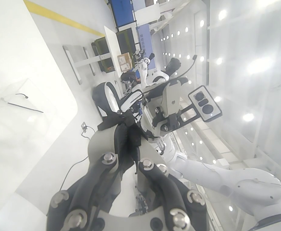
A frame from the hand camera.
The thin dark strip seen at x=25, y=107 sits 0.29m from the camera.
Relative to the camera, the spot at pixel x=165, y=27 sits at a depth of 6.58m.
The distance from the camera to the spot at pixel x=65, y=116 is 0.42m.
